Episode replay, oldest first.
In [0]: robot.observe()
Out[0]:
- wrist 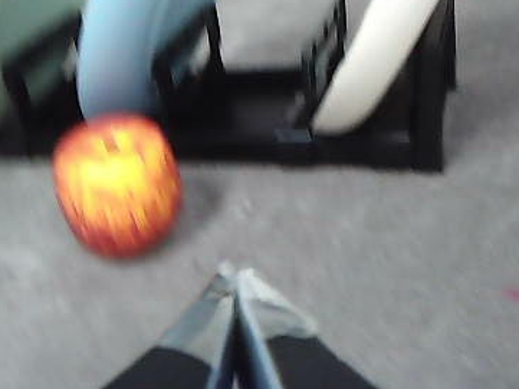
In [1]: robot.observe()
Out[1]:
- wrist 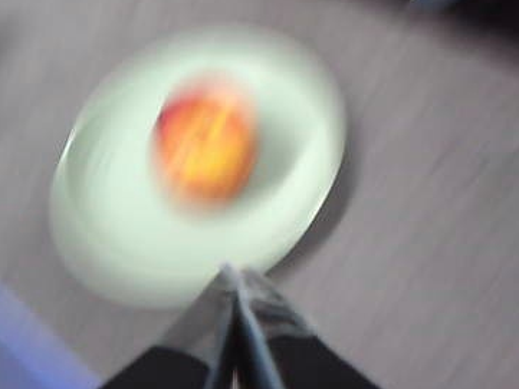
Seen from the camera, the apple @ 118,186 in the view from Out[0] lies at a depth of 33.6 centimetres.
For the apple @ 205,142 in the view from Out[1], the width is 6.6 centimetres.
